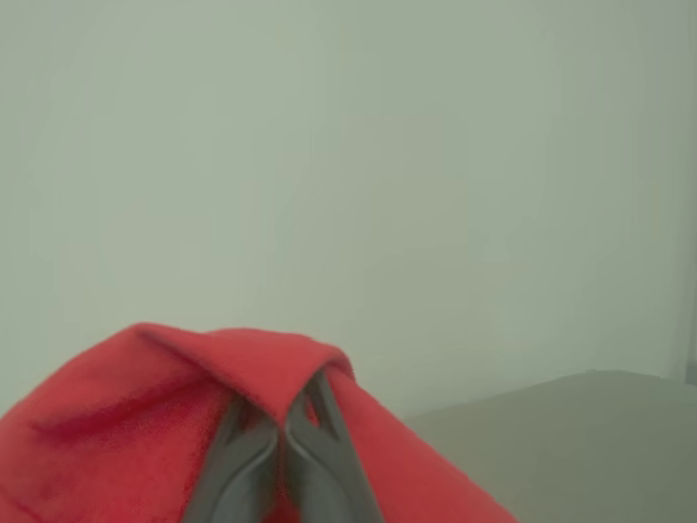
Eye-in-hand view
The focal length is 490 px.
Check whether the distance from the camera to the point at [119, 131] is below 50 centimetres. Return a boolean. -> False
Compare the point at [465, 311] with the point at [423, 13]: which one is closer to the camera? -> point at [423, 13]
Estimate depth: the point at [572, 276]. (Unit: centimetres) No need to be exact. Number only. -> 125
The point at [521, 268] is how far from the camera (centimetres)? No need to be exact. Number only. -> 116
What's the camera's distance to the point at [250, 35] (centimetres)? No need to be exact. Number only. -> 77
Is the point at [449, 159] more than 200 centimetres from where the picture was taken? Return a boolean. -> False
